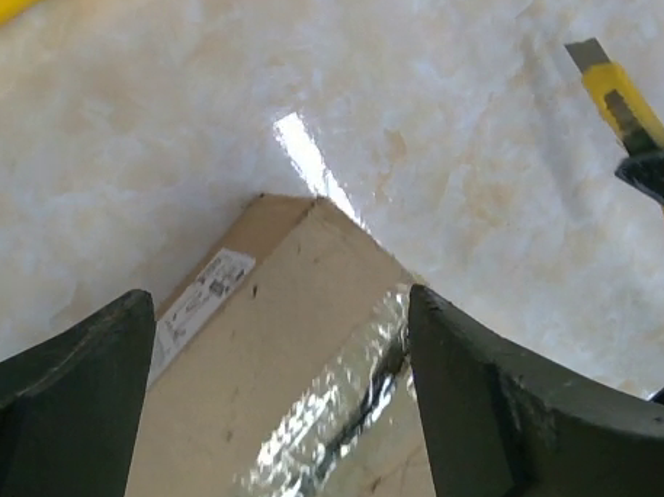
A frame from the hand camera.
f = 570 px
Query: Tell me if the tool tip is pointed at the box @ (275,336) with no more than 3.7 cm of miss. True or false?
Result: false
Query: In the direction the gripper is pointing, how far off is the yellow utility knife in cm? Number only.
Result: 18.1
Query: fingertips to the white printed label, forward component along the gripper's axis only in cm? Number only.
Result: 7.3
